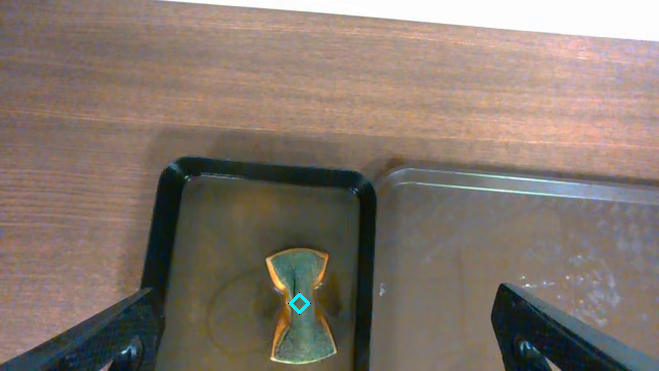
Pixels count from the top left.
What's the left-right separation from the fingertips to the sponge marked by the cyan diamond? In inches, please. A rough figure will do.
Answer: Measured left/right from the fingertips, the sponge marked by the cyan diamond sits 1 in left.
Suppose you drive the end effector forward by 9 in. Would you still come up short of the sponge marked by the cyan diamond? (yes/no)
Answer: no
